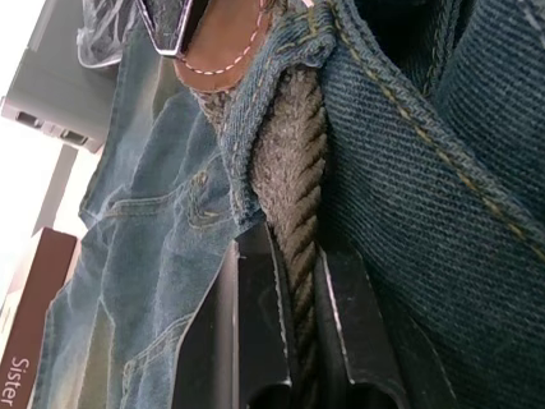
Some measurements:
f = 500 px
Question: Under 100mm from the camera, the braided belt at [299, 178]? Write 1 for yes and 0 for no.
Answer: 1

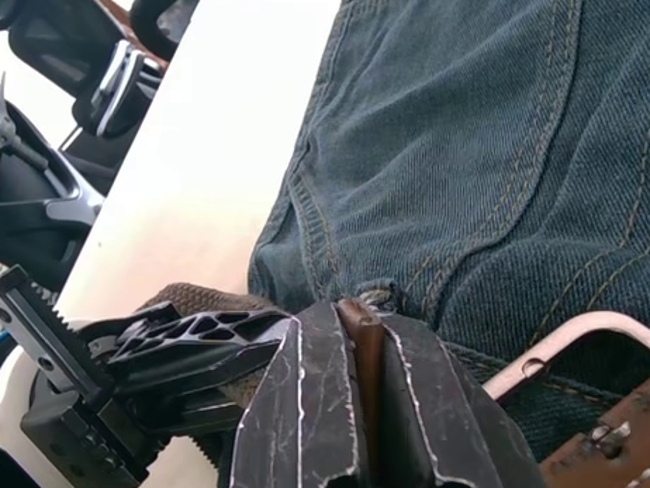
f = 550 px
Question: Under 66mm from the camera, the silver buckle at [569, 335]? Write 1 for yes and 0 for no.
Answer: 0

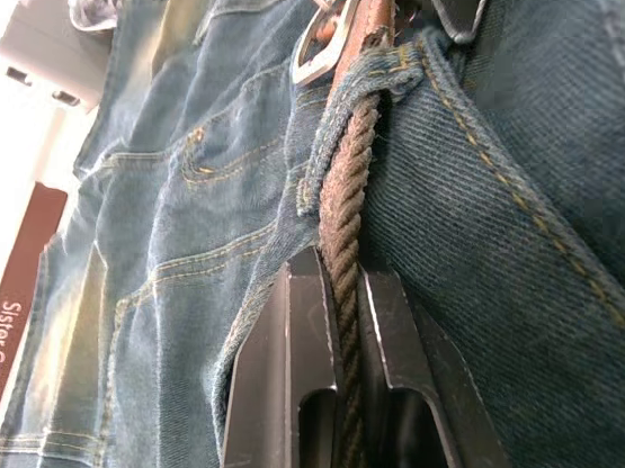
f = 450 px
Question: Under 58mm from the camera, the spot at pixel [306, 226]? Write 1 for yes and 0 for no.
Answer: 0

